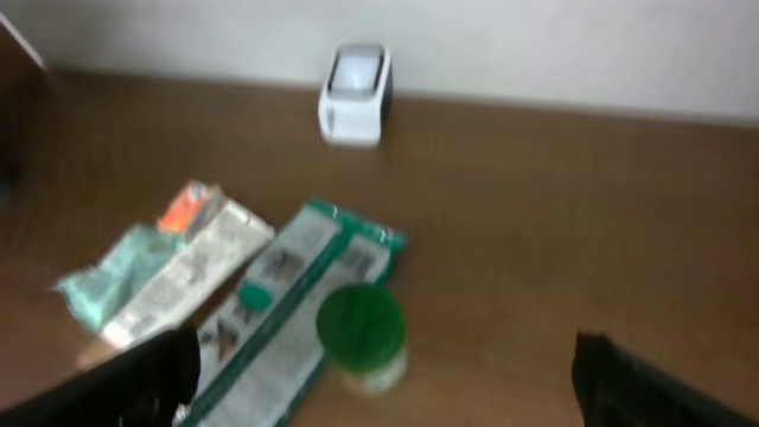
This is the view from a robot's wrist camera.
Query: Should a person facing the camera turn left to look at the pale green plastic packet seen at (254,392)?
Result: no
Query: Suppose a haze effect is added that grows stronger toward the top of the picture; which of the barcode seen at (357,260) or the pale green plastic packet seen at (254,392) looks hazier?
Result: the barcode
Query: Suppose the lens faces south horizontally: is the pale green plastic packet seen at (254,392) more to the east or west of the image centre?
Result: east
